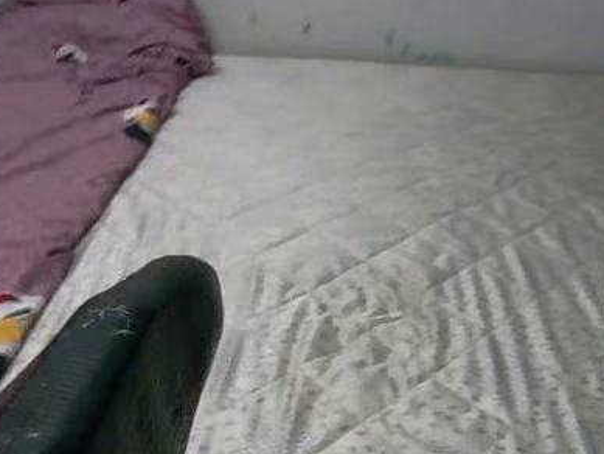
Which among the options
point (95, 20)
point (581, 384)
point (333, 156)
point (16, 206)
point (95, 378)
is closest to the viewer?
point (95, 378)

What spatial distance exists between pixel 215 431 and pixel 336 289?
231mm

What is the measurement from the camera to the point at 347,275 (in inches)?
29.88

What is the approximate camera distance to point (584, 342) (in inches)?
25.57

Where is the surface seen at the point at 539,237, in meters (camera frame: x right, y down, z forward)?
(0.319, 0.014, 0.823)

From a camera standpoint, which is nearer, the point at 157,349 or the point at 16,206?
the point at 157,349

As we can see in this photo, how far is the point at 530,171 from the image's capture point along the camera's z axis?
0.986 meters

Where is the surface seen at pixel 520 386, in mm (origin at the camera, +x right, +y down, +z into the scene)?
(216, 158, 600)

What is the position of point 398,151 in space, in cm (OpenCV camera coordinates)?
(16.0, -12.4, 104.5)

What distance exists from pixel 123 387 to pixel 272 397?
55.1 centimetres

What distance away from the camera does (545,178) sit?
96.6 centimetres

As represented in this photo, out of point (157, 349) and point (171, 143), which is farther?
point (171, 143)

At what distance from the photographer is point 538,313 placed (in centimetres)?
69.1

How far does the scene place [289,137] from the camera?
1085 millimetres

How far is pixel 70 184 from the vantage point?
912mm

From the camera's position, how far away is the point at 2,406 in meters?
0.066

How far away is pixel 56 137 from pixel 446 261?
62.3 centimetres

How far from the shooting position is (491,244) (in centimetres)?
81.0

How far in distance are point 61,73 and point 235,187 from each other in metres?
0.457

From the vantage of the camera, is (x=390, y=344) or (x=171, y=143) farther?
(x=171, y=143)

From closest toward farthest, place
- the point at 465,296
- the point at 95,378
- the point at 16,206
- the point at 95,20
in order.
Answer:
1. the point at 95,378
2. the point at 465,296
3. the point at 16,206
4. the point at 95,20

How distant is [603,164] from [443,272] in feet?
1.449

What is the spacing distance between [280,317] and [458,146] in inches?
20.39
